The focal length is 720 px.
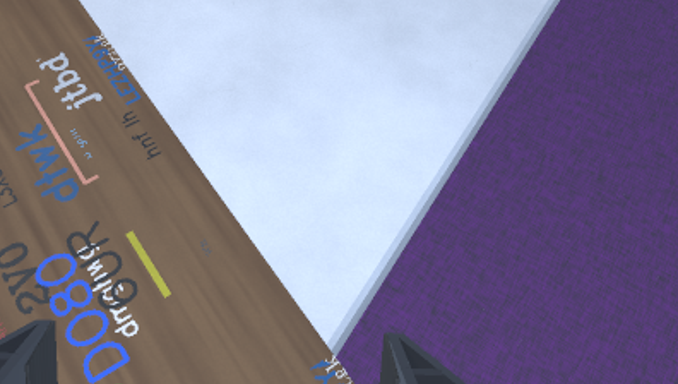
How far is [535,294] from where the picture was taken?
1146 millimetres

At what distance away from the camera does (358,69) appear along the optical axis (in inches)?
10.84

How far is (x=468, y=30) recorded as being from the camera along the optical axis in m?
0.292

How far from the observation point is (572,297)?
1.151 meters

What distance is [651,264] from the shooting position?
3.923 ft

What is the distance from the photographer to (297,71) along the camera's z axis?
272 mm
